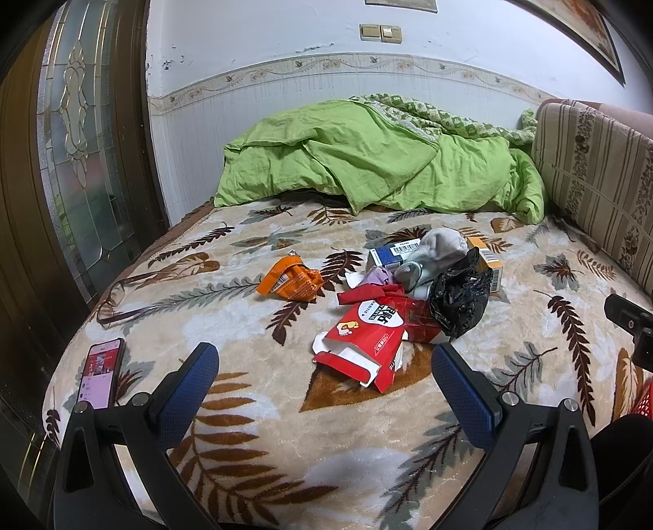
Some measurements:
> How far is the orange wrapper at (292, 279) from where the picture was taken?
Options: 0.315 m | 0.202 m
0.315 m
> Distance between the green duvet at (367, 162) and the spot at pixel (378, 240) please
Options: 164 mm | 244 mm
244 mm
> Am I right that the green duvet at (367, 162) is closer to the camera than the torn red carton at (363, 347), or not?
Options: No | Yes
No
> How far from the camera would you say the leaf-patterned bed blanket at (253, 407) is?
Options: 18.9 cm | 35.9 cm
18.9 cm
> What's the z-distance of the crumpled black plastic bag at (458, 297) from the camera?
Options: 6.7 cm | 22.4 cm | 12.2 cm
22.4 cm
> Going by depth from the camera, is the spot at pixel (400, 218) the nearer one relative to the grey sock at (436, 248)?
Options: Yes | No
No
